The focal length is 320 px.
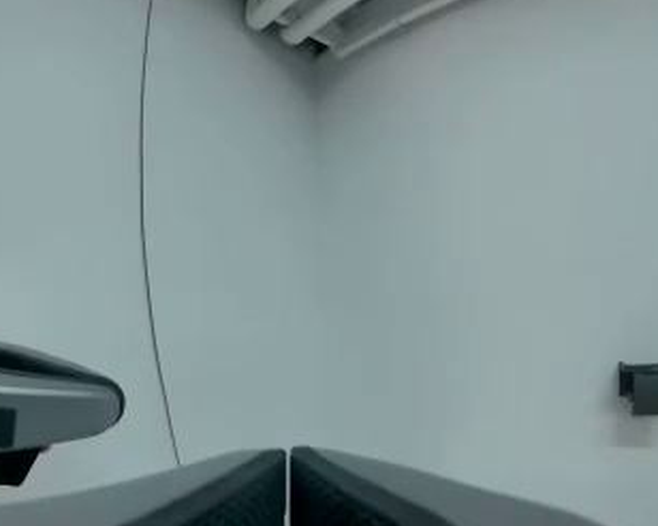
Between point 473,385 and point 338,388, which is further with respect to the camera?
point 338,388

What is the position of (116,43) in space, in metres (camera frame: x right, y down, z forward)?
(-0.631, -0.704, 0.776)

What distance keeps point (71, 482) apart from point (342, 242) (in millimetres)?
1241

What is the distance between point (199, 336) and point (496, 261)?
95.5 centimetres

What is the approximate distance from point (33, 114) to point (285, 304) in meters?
0.997

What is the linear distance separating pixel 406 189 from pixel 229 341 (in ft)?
2.822

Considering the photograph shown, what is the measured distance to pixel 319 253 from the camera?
4.632ft

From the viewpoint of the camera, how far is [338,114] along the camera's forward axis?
4.970 feet

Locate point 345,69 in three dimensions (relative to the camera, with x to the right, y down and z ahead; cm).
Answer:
(10.0, -98.0, 153.3)

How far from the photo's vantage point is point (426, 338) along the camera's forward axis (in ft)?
3.605

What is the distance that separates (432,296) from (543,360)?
0.412 metres

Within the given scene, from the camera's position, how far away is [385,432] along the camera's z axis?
1.105 metres

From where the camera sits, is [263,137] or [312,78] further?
[312,78]

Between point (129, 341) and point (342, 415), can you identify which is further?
point (342, 415)

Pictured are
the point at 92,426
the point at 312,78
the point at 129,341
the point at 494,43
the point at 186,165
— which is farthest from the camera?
the point at 312,78

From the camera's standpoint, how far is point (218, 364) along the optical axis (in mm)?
913

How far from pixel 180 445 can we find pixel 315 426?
23.72 inches

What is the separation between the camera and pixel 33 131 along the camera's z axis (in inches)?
22.60

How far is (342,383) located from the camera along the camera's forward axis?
1.257 meters

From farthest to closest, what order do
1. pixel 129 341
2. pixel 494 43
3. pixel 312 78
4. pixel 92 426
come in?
pixel 312 78, pixel 494 43, pixel 129 341, pixel 92 426

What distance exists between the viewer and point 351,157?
1.427m

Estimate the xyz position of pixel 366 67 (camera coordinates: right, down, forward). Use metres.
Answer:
(0.197, -0.941, 1.457)

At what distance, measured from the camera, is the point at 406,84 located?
4.294 feet
